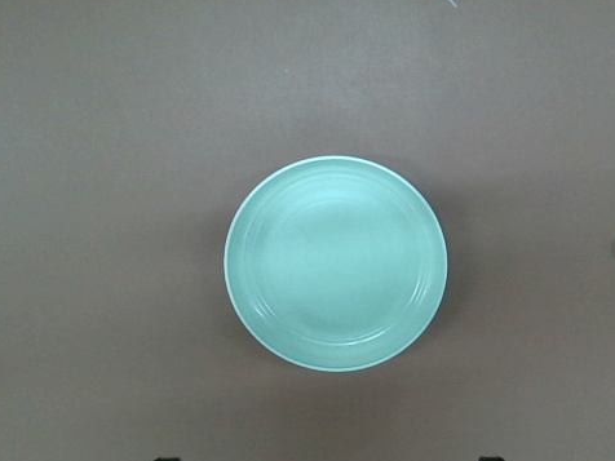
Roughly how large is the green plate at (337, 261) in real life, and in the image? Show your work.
Physical size ≈ 19.5 cm
Opposite edges: (225, 263), (446, 263)
Apparent size = 446 - 225 = 221 px
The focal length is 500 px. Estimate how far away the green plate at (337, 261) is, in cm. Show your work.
Depth = focal length * physical size / apparent size = 500 * 19.5 / 221 = 44.1 cm
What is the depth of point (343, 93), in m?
0.43
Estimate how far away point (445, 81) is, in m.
0.43
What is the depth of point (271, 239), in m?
0.46
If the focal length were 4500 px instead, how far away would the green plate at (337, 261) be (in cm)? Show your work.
Depth = focal length * physical size / apparent size = 4500 * 19.5 / 221 = 397.1 cm
